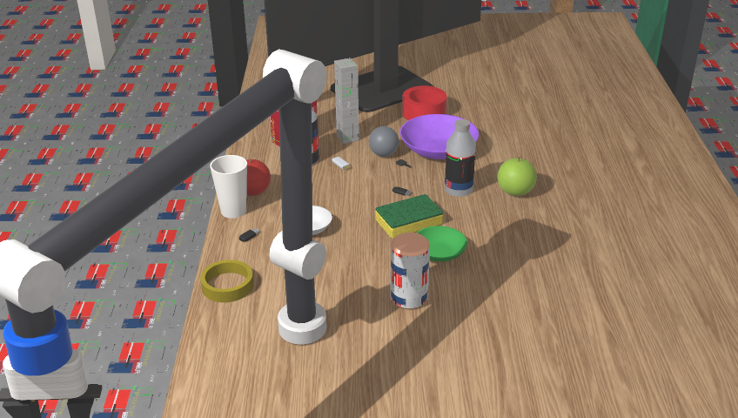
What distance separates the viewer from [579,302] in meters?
1.59

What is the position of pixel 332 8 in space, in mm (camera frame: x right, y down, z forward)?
(-82, -458, 2080)

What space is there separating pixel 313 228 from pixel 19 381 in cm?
79.0

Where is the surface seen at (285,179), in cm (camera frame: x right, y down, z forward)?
(-12.5, -4.4, 136.2)

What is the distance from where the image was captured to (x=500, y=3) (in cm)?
437.6

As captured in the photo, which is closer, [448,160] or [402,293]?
[402,293]

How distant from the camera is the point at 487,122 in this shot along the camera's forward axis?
2140mm

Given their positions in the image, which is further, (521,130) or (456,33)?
(456,33)

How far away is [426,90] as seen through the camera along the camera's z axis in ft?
7.17

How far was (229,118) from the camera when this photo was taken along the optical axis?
1187 millimetres

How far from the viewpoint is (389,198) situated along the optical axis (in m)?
1.88

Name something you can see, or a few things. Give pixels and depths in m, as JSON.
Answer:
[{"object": "bottle", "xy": [459, 160], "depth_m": 1.830}, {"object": "monitor", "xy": [364, 35], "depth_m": 2.168}]

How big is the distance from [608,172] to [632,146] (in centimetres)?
13.4

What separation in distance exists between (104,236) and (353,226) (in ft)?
2.56

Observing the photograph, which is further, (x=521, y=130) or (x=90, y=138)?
(x=90, y=138)

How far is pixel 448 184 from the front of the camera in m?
1.87

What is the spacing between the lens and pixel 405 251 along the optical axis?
1.52 m

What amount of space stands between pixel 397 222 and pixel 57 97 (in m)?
2.28
